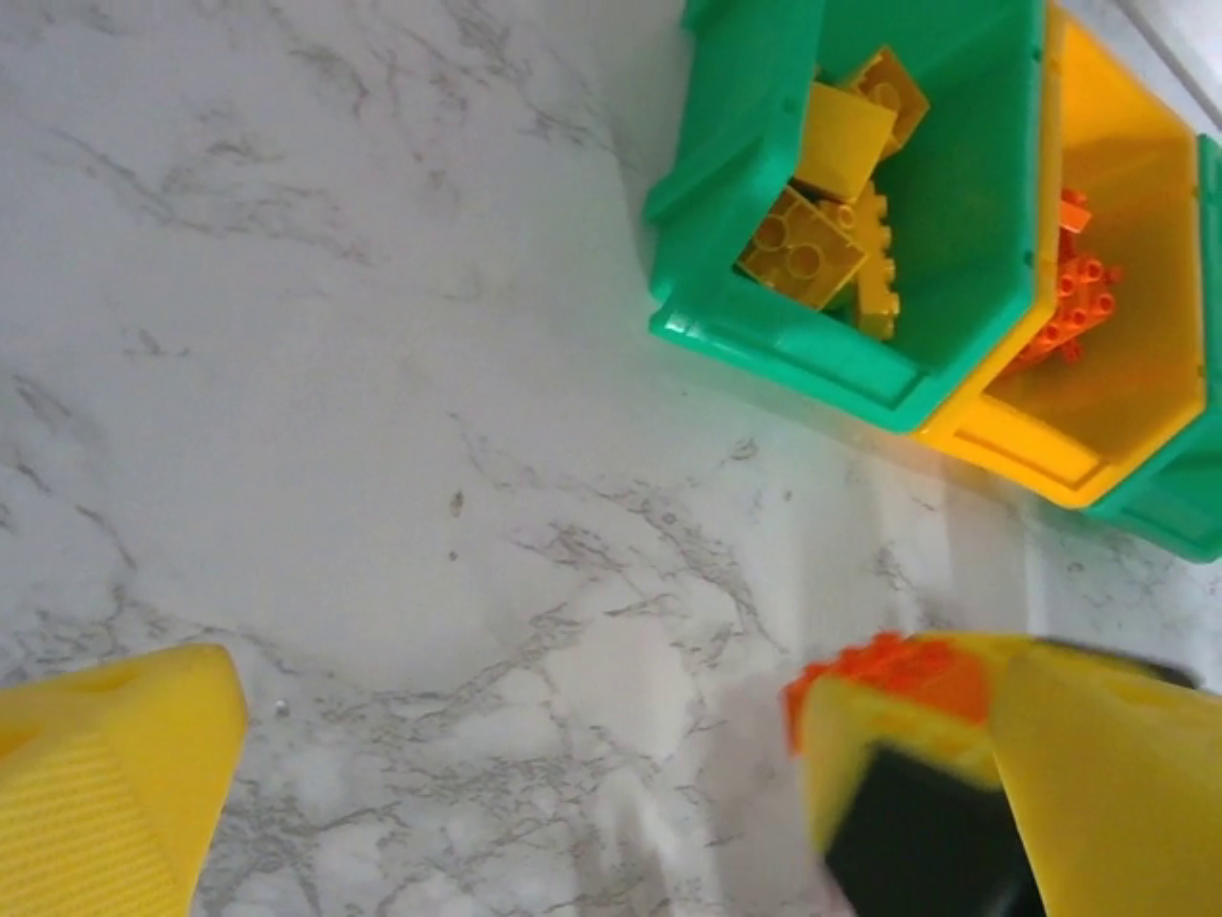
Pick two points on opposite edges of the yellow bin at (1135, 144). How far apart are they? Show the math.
Actual size: about 18.2 cm
Edges: (1037, 491), (1160, 101)
Size in pixels = sqrt((1160 - 1037)^2 + (491 - 101)^2) = 409 px
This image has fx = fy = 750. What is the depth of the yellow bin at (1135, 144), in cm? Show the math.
Distance = focal length * actual size / size in pixels = 750 * 18.2 / 409 = 33.4 cm
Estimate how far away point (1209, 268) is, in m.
0.331
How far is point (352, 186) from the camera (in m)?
0.227
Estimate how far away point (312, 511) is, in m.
0.209
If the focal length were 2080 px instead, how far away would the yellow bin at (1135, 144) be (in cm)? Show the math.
Distance = focal length * actual size / size in pixels = 2080 * 18.2 / 409 = 92.6 cm
